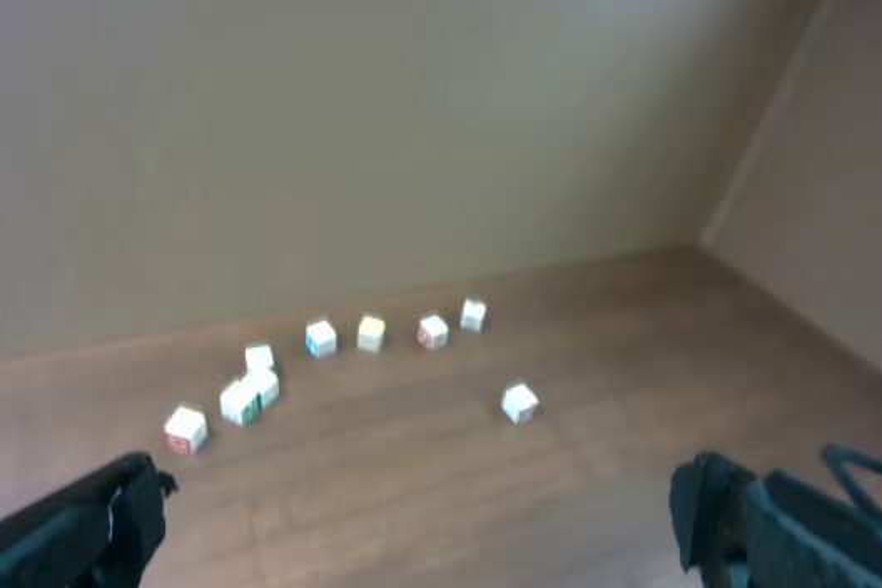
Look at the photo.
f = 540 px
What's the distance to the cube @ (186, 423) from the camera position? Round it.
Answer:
0.57 metres.
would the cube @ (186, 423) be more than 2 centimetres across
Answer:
Yep.
